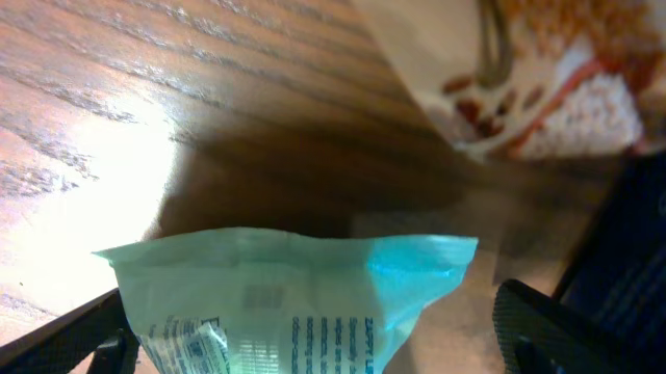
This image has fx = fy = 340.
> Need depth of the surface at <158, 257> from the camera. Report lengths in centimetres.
Depth: 7.9 cm.
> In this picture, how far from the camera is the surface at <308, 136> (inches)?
The camera is 3.4 in from the surface at <308, 136>.
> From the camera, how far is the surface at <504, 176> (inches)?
Around 3.6 in.
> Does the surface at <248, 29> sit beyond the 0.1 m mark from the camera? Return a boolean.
false
